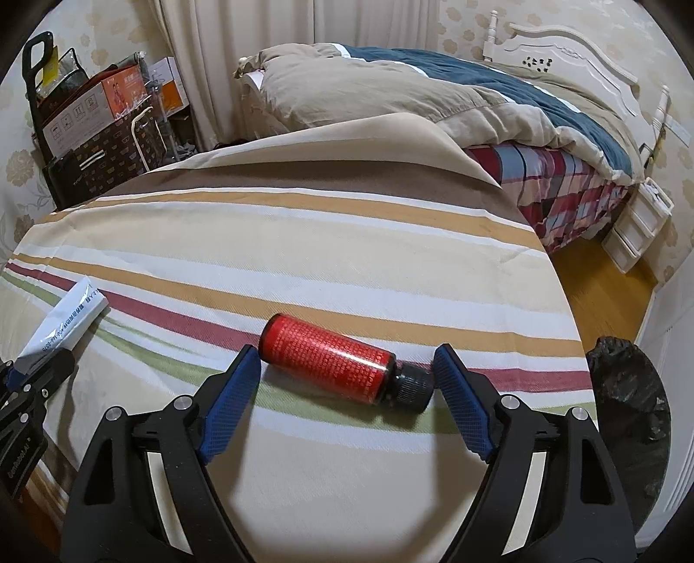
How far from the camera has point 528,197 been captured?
385mm

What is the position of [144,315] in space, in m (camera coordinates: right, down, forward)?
(-0.122, 0.022, 0.126)

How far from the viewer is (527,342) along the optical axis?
0.385 ft

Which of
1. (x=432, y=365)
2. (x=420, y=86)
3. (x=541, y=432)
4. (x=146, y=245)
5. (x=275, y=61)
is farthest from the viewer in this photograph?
(x=275, y=61)

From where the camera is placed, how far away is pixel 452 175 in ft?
0.61

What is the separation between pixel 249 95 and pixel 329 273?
1.38 m

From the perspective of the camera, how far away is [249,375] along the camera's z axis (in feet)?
0.32

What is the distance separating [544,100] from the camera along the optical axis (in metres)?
0.63

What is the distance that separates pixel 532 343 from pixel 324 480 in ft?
0.40

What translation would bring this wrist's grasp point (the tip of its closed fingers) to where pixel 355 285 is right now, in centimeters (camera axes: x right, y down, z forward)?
(0.3, -3.4, 1.1)

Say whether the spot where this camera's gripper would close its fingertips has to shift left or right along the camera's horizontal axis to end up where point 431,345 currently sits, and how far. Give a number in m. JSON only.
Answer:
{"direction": "right", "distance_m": 0.038}

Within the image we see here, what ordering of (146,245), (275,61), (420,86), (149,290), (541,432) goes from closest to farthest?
(541,432) → (149,290) → (146,245) → (420,86) → (275,61)

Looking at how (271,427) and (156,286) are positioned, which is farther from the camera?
(156,286)

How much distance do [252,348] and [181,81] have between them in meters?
1.76

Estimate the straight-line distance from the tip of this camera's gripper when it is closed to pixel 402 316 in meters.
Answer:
0.03

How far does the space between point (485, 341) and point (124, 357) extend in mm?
198

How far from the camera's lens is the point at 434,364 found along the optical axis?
11.1cm

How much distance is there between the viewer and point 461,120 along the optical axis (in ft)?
0.83

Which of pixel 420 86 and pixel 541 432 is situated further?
pixel 420 86

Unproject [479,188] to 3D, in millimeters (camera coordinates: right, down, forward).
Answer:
(104, -73, 186)

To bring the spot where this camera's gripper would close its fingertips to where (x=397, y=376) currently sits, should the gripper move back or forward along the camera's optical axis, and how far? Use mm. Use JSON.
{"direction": "back", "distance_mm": 36}

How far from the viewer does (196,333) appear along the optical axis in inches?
4.79

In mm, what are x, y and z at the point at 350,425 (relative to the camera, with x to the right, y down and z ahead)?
(1, 60, 98)

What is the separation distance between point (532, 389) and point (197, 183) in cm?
28.7

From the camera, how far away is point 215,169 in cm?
21.1

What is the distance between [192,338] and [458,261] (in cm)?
15.5

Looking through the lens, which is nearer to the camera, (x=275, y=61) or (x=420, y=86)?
(x=420, y=86)
